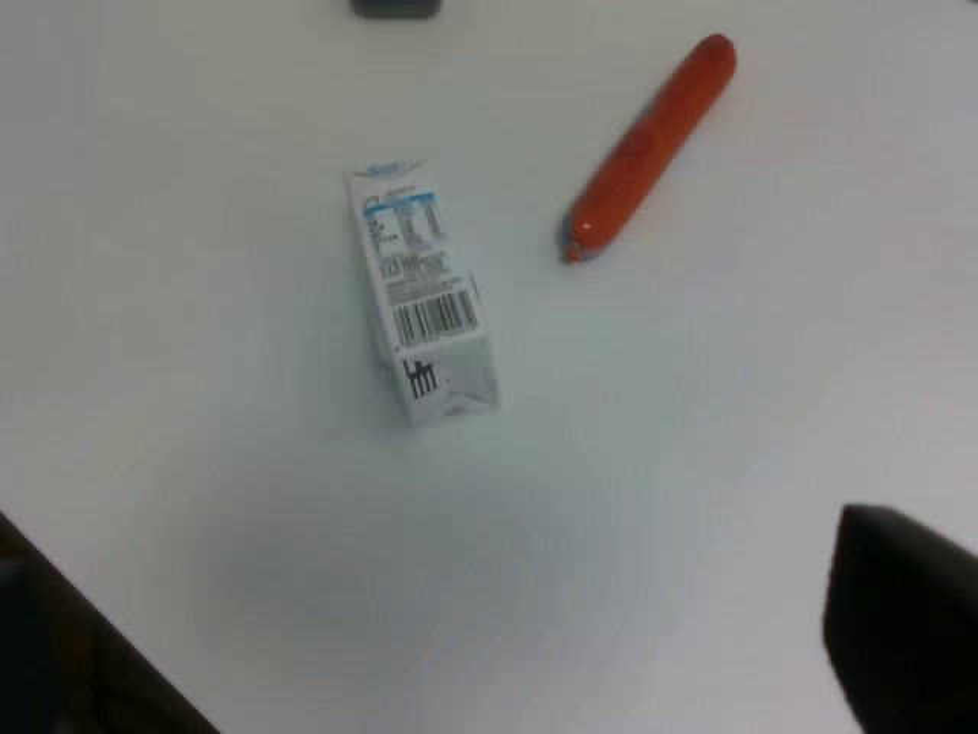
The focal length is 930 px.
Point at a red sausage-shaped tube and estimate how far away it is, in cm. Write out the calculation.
Location: (627, 176)
Edge pixels: (626, 133), (667, 163)
Size in pixels = √((667 − 626)² + (163 − 133)²) = 51 px
Physical size ≈ 2.5 cm
Depth = focal length × physical size / size in pixels = 930 × 2.5 / 51 = 45.6 cm
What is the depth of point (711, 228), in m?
0.470
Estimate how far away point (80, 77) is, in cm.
52.8
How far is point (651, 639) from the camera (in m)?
0.361
